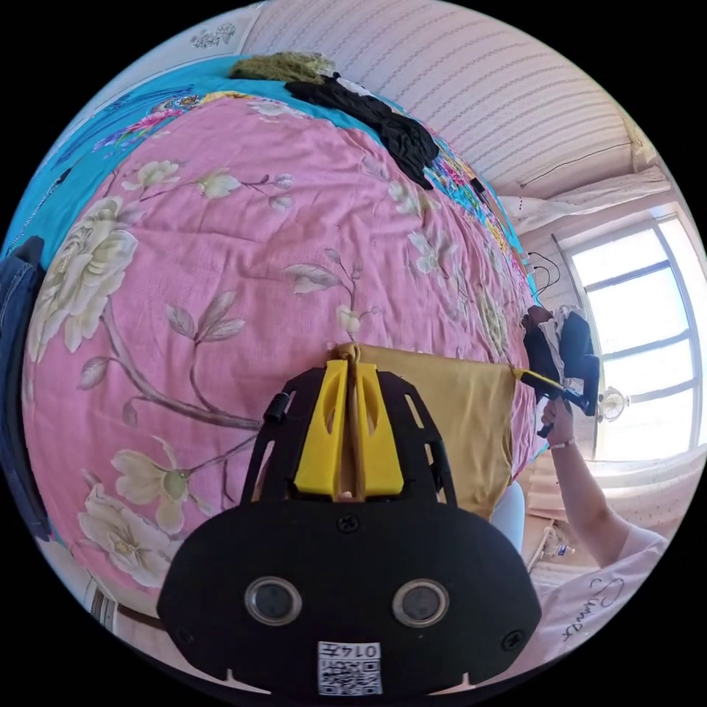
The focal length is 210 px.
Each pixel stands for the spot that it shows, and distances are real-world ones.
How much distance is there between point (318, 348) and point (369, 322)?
78mm

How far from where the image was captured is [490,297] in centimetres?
52.7

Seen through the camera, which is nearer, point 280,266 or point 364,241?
point 280,266

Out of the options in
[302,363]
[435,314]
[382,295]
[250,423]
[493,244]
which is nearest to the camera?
[250,423]

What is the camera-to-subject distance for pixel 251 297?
18.4cm

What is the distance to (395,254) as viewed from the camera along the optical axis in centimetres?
31.5

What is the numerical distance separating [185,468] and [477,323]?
1.914ft

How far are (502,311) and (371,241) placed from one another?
0.532 metres

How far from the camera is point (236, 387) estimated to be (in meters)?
0.160

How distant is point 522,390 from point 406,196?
64.0cm

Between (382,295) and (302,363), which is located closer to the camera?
(302,363)

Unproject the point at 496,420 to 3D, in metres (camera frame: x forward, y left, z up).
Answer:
(0.402, -0.322, -0.138)

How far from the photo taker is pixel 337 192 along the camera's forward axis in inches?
10.47

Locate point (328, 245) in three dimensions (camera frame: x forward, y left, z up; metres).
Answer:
(0.238, 0.036, 0.145)

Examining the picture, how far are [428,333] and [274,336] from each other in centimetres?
23.9

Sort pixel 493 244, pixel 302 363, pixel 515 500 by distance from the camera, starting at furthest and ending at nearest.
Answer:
pixel 493 244 → pixel 515 500 → pixel 302 363

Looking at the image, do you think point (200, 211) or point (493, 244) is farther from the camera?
point (493, 244)

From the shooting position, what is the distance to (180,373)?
0.447 ft

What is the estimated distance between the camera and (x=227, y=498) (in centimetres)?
13.9

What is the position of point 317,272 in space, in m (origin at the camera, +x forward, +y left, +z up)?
(0.223, 0.046, 0.101)

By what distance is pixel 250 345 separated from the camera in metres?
0.173

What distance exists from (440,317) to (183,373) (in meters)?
0.378

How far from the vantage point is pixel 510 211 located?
138.7cm
